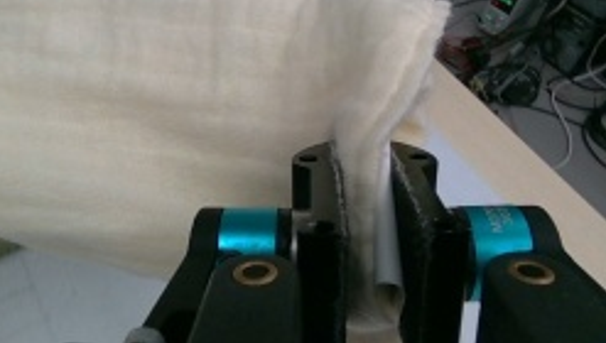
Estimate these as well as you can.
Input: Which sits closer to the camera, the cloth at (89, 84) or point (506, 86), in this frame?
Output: The cloth at (89, 84).
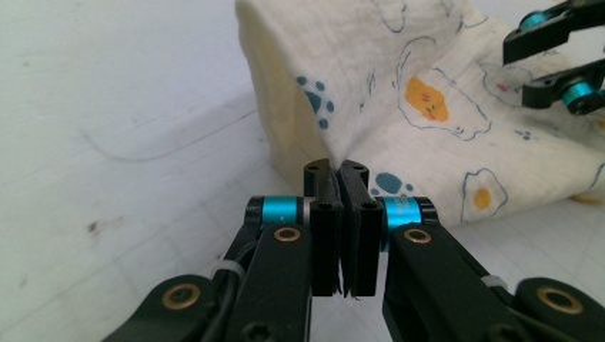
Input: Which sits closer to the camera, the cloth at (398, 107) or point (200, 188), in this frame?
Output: Point (200, 188).
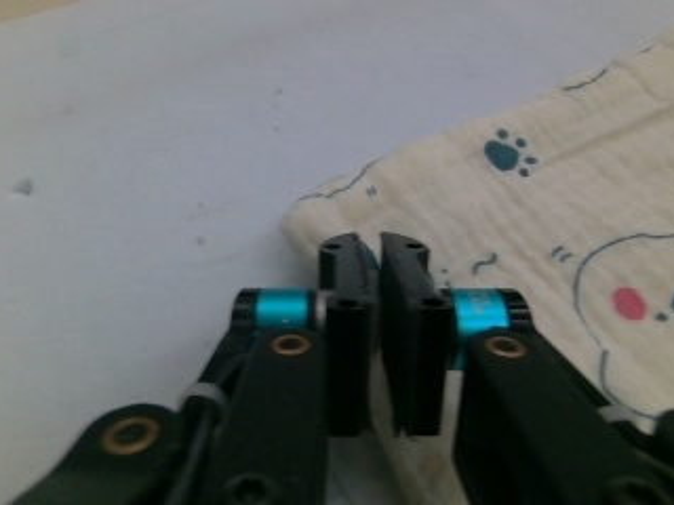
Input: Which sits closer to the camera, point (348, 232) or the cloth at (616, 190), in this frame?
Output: Point (348, 232).
